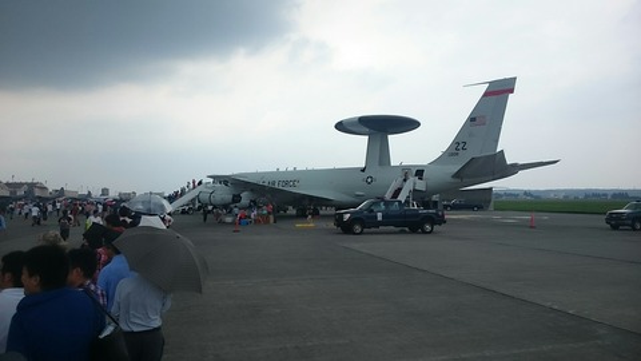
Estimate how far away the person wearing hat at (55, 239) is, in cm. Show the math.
Edges: (39, 241), (68, 247)
Physical span ≈ 32.1 cm
Span in pixels = √((68 − 39)² + (247 − 241)²) = 30 px
Focal length ≈ 490 px
Depth = focal length × physical span ÷ span in pixels = 490 × 32.1 ÷ 30 = 524.3 cm
